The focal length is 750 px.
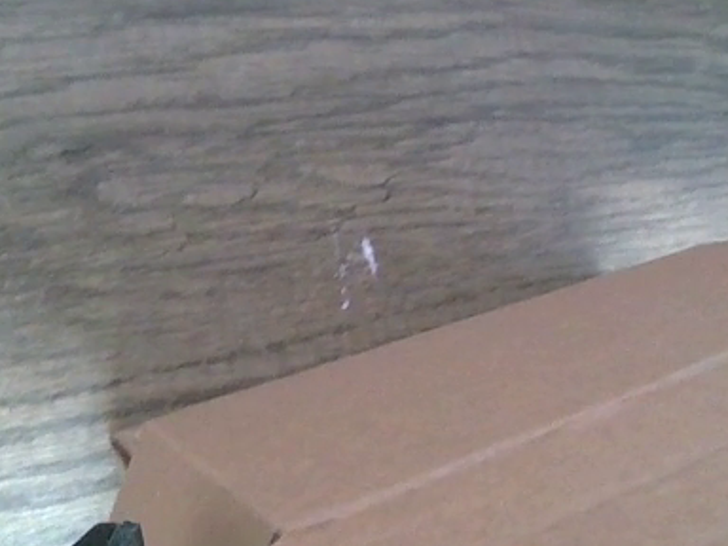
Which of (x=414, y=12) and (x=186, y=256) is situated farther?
(x=414, y=12)

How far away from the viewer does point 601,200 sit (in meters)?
0.281

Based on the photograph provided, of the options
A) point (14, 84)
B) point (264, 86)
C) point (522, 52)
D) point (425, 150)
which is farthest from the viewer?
point (522, 52)

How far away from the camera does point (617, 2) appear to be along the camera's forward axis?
29.2 centimetres

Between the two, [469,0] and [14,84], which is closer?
[14,84]

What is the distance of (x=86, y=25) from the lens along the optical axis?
20.7 cm

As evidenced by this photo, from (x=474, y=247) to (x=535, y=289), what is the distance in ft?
0.091

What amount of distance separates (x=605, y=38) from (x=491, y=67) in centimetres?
5.3

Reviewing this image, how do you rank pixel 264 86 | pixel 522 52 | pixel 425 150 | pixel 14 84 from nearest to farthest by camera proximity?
pixel 14 84, pixel 264 86, pixel 425 150, pixel 522 52

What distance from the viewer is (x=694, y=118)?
0.998 feet

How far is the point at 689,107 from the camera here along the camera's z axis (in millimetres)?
304

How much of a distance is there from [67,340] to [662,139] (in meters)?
0.229

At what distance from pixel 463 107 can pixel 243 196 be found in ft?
0.280

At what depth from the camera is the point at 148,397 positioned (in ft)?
0.677

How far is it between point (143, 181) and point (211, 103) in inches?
1.26

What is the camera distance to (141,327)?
20.7 centimetres

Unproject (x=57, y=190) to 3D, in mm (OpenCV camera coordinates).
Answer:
(-85, -23, 200)

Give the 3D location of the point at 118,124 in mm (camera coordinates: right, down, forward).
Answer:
(-71, -43, 209)

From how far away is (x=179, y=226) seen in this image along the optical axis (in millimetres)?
214

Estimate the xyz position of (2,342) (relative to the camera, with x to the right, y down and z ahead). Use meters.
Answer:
(-0.097, 0.019, 0.191)

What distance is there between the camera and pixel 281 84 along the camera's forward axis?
0.231 metres

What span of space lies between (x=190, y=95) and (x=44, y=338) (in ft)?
0.270

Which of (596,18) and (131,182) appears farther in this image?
(596,18)
